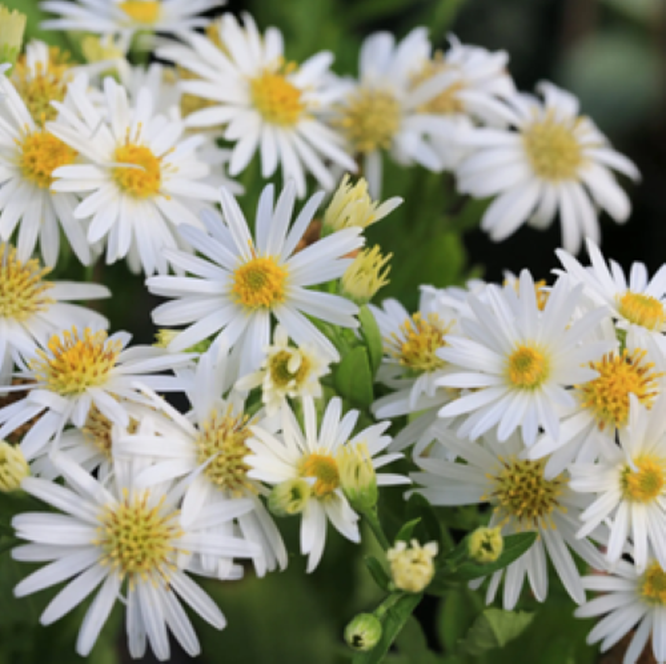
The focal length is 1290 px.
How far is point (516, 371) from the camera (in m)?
0.171
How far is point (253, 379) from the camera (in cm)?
16.5
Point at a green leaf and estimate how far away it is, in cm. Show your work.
Position in the image: (494, 630)
Edge pixels: (460, 648), (533, 614)
Size in the image = √((533 − 460)² + (648 − 614)²) = 81 px
Physical size ≈ 1.1 cm
Distance = focal length × physical size / size in the image = 1290 × 1.1 / 81 = 17.5 cm
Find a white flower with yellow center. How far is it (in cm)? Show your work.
Position in the image: (209, 458)
Edge pixels: (180, 370), (260, 575)
Size in the image = √((260 − 180)² + (575 − 370)²) = 220 px
Physical size ≈ 2.9 cm
Distance = focal length × physical size / size in the image = 1290 × 2.9 / 220 = 17.0 cm
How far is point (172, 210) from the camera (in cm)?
19.5
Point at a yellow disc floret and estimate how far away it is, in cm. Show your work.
Position in the image: (76, 362)
Edge pixels: (35, 376), (121, 346)
Size in the image = √((121 − 35)² + (376 − 346)²) = 91 px
Physical size ≈ 1.2 cm
Distance = focal length × physical size / size in the image = 1290 × 1.2 / 91 = 17.0 cm
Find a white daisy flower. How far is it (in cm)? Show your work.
Position in the image: (124, 556)
Edge pixels: (17, 516), (223, 618)
Size in the image = √((223 − 17)² + (618 − 516)²) = 230 px
Physical size ≈ 2.9 cm
Distance = focal length × physical size / size in the image = 1290 × 2.9 / 230 = 16.3 cm
